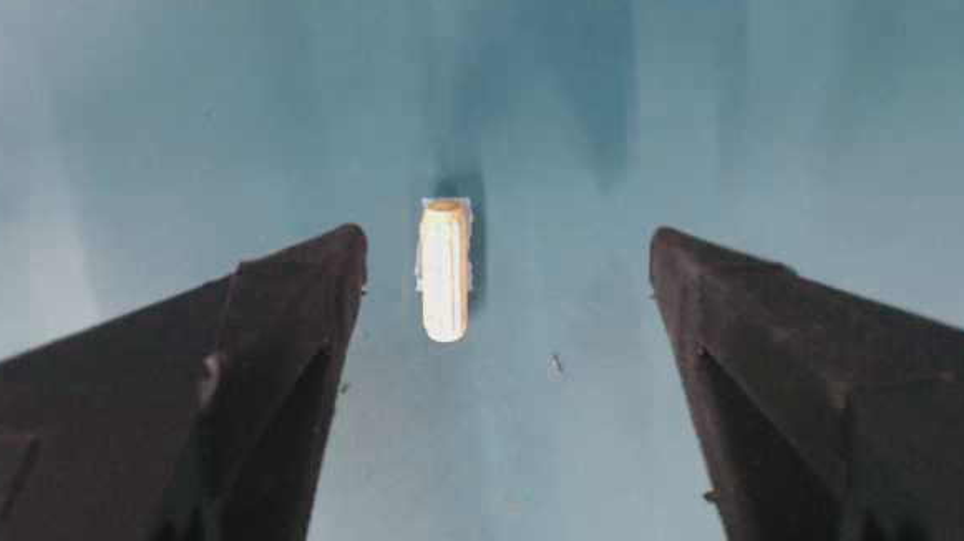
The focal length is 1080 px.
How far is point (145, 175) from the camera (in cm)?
18.6
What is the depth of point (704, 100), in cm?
18.0
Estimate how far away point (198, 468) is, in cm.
9.2
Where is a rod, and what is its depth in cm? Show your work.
Position in the image: (443, 271)
Edge pixels: (442, 342), (445, 198)
Size in pixels = sqrt((445 - 442)^2 + (342 - 198)^2) = 144 px
True size: about 2.5 cm
Distance from the camera = focal length * true size / size in pixels = 1080 * 2.5 / 144 = 18.8 cm
